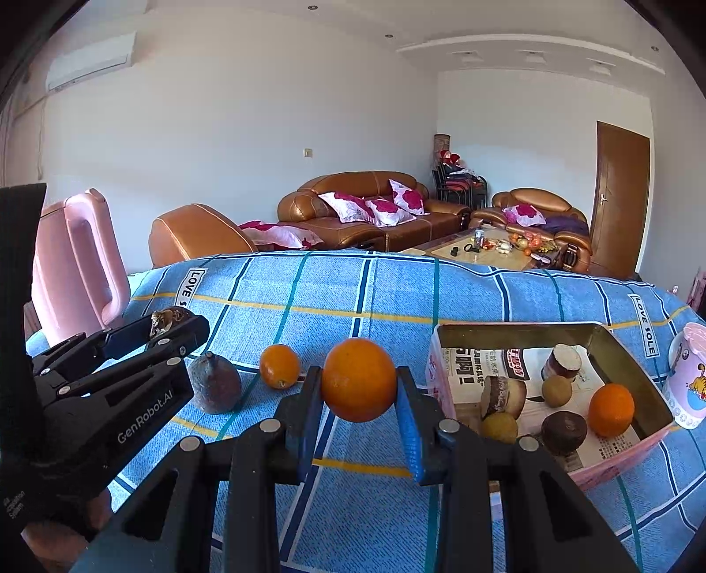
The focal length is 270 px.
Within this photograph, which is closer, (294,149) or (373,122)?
(294,149)

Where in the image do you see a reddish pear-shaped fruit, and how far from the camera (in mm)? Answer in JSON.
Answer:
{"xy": [215, 382], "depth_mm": 176}

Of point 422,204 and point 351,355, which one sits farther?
point 422,204

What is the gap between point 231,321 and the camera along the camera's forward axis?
28.2 cm

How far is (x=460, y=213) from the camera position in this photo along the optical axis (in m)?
2.995

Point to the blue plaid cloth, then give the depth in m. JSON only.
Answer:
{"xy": [375, 300], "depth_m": 0.282}

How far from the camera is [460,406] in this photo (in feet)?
0.628

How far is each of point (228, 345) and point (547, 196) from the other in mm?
3876

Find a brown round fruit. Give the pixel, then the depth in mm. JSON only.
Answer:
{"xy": [564, 432], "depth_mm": 128}

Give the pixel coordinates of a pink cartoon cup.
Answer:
(688, 378)

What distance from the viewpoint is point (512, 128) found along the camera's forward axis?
9.311 feet

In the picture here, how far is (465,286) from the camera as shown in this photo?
0.896ft

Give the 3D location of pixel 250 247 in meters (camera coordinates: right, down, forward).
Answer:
(-0.407, -0.217, 0.981)

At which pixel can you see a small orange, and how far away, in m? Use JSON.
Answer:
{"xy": [279, 366], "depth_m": 0.208}

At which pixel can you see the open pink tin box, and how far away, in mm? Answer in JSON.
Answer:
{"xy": [521, 331], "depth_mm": 217}

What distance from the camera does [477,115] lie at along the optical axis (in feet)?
10.202

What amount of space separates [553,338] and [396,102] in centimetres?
383.2

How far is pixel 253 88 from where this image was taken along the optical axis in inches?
67.23

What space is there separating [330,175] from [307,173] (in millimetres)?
240

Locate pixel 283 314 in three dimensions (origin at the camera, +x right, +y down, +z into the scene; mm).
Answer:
(-78, 11, 284)

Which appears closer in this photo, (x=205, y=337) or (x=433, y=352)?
(x=205, y=337)

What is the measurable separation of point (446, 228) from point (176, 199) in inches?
103.13

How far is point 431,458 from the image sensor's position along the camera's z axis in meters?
0.065
